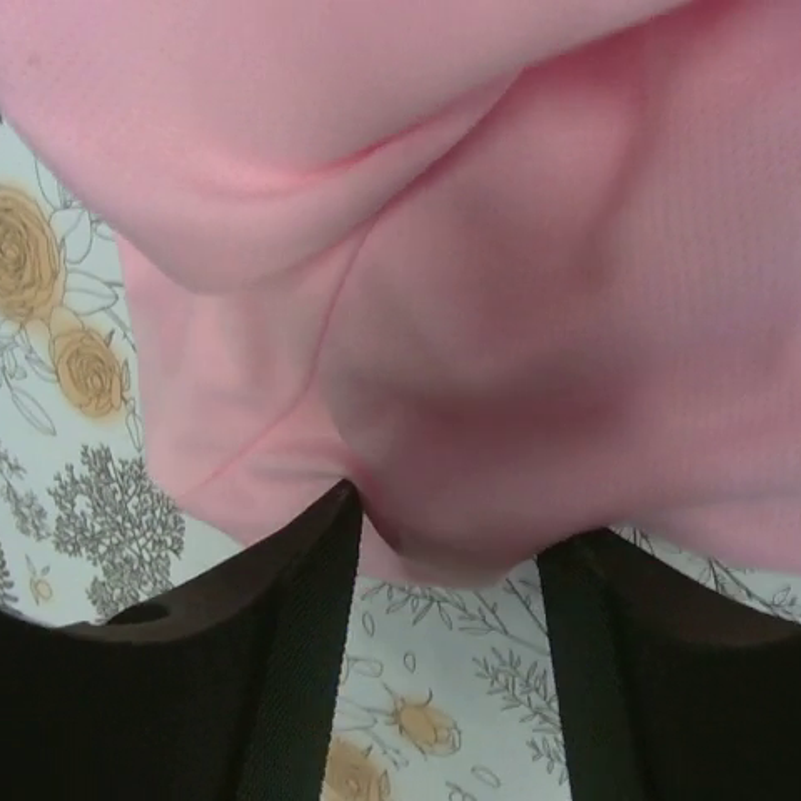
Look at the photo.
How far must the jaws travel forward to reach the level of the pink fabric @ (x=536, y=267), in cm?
0.7 centimetres.

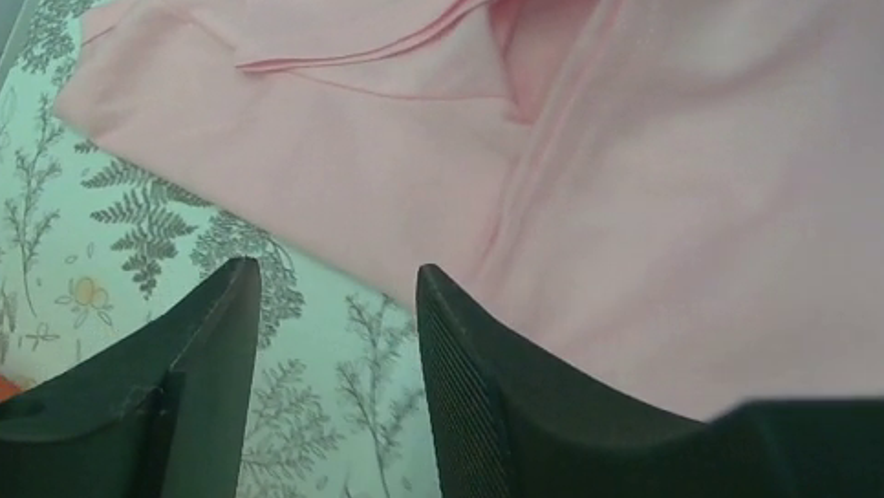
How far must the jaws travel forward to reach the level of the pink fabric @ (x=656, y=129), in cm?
9.3 centimetres.

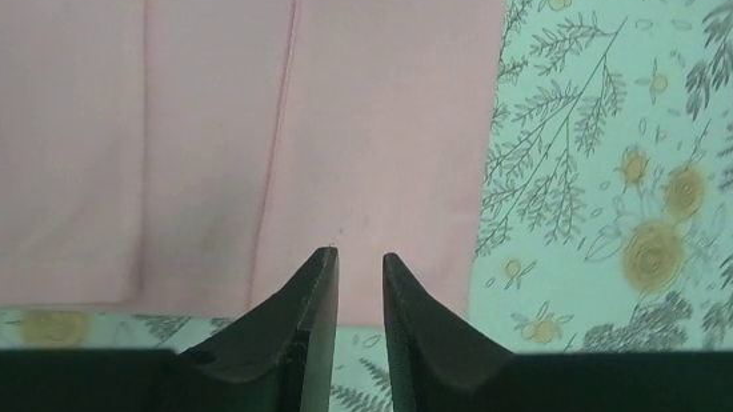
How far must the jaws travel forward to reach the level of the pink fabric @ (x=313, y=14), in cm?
13.6 centimetres.

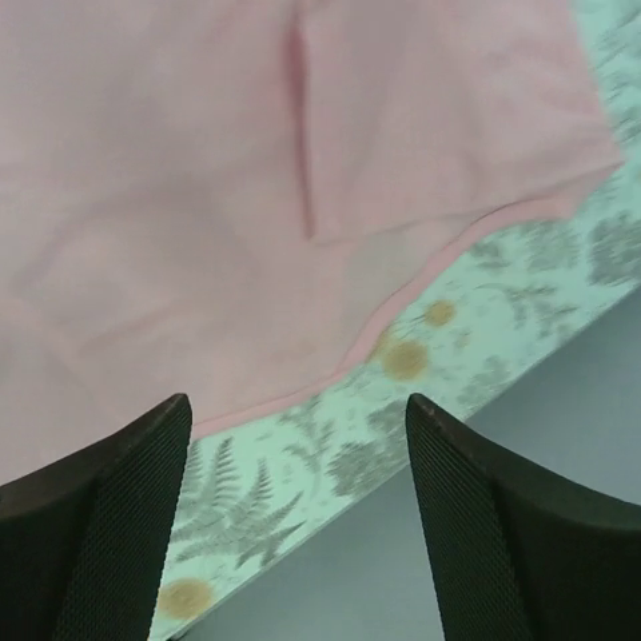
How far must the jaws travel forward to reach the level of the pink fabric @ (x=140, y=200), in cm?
14.2 centimetres.

